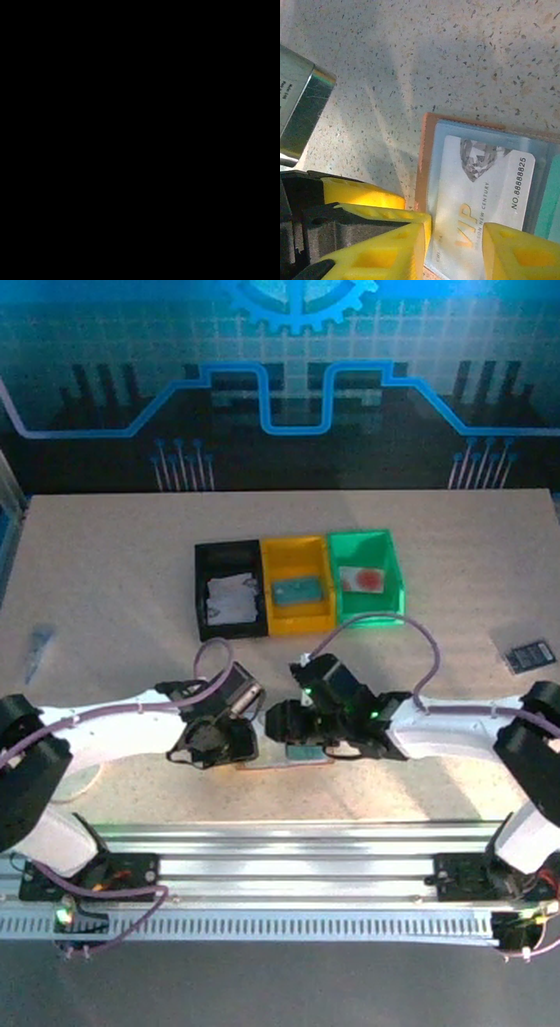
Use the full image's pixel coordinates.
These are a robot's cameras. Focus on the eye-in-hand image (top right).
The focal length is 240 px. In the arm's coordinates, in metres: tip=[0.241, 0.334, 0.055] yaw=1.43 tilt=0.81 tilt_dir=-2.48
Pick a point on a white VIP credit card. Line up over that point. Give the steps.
White VIP credit card: pixel (488, 181)
Where the gripper would land: (497, 217)
Offset right in the picture ≈ -0.005 m
Offset up in the picture ≈ 0.018 m
Picture right, in the arm's axes = (cos(yaw), sin(yaw)) = (cos(1.43), sin(1.43)) = (0.140, 0.990)
Picture up, in the arm's axes = (-sin(yaw), cos(yaw)) = (-0.990, 0.140)
Move = offset right × picture right + offset up × picture up = -0.005 × (0.140, 0.990) + 0.018 × (-0.990, 0.140) = (-0.019, -0.002) m
Goal = tip + move = (0.241, 0.334) + (-0.019, -0.002) = (0.222, 0.332) m
Distance to move = √((-0.019)² + (-0.002)²) = 0.019 m
Lined up already (within 0.02 m)? 0.019 < 0.02, so yes
